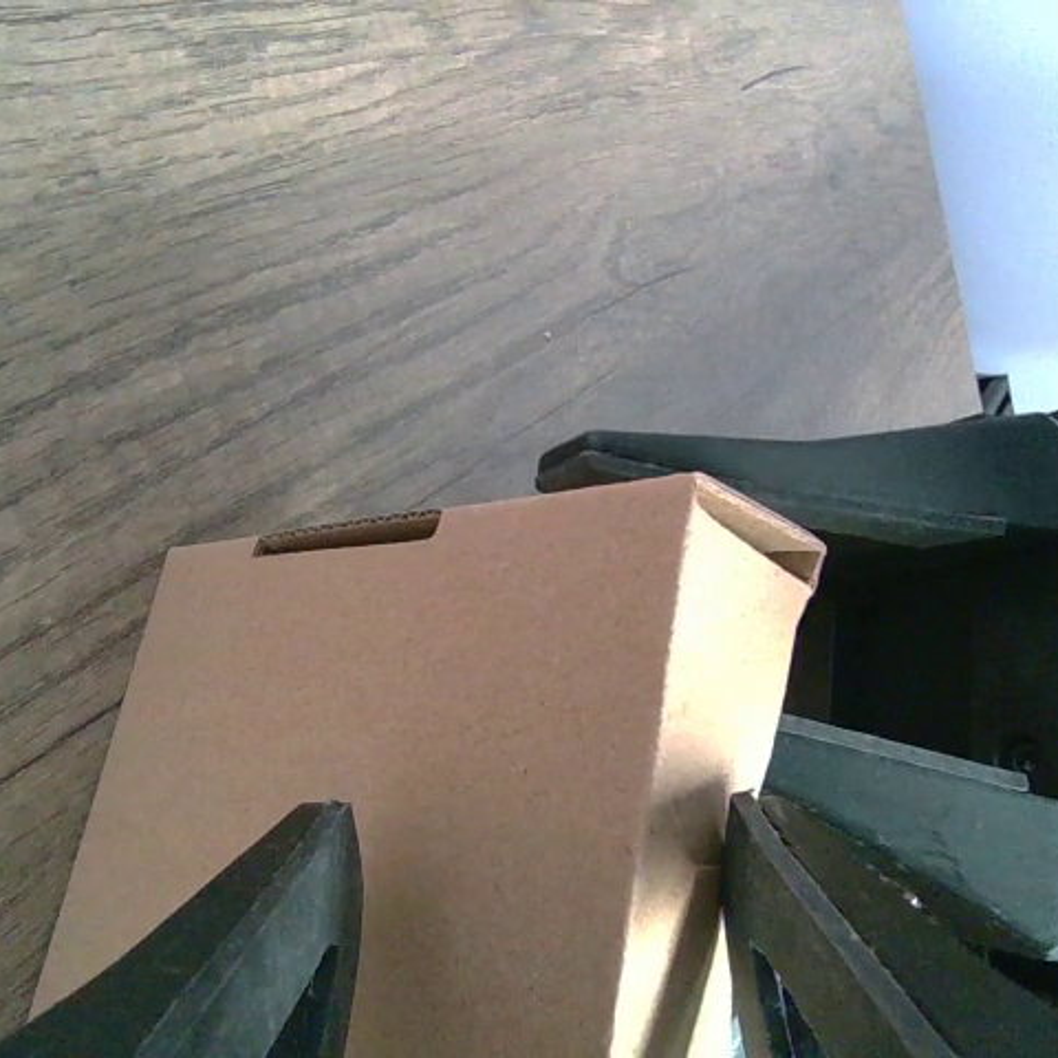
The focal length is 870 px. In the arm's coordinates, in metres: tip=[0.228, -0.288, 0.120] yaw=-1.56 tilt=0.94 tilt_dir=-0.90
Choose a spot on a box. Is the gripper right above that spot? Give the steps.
Box: at (534, 684)
Spot straight below the gripper: (541, 851)
Error right in the image ≈ -0.001 m
Error up in the image ≈ 0.018 m
Image right, in the arm's axes = (cos(yaw), sin(yaw)) = (cos(-1.56), sin(-1.56)) = (0.011, -1.000)
Image up, in the arm's axes = (-sin(yaw), cos(yaw)) = (1.000, 0.011)
Move = error right × image right + error up × image up = -0.001 × (0.011, -1.000) + 0.018 × (1.000, 0.011) = (0.018, 0.001) m
New position = tip + move = (0.228, -0.288) + (0.018, 0.001) = (0.246, -0.287) m
Distance to move = √(0.018² + 0.001²) = 0.018 m
Lined up (within 0.02 m)? 0.018 < 0.02, so yes
